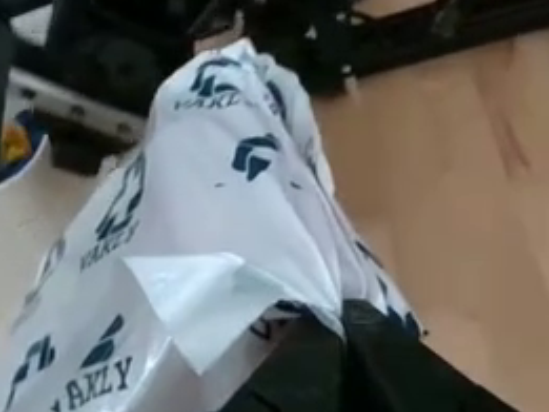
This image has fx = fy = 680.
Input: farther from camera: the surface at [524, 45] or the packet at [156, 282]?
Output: the surface at [524, 45]
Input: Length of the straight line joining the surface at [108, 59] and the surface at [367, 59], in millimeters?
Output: ~430mm
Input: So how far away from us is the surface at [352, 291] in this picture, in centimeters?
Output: ~10.8cm
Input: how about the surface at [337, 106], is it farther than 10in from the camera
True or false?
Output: true
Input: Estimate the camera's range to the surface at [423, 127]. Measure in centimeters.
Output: ~59.8cm
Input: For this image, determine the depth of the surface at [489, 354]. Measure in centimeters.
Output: ~42.4cm
